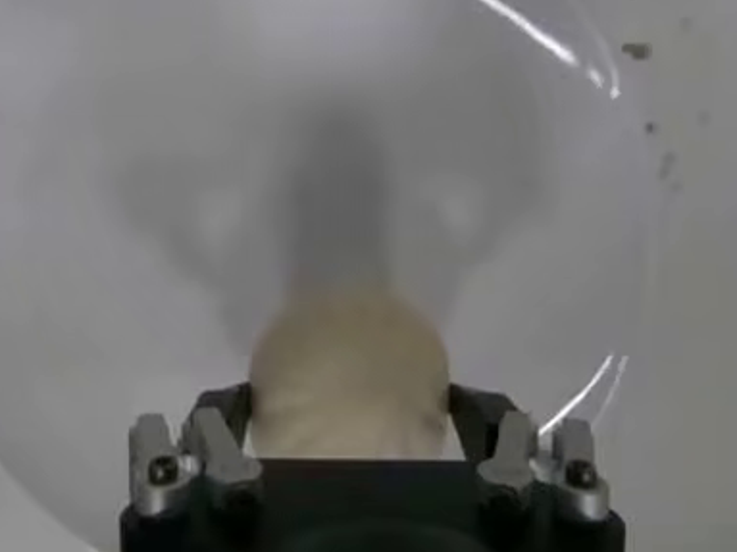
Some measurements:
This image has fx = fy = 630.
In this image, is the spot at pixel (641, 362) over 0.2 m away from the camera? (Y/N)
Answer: Y
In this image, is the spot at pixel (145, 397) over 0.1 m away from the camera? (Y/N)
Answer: Y
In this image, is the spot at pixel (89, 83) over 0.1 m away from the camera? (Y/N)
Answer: Y
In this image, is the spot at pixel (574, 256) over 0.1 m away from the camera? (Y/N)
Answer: Y
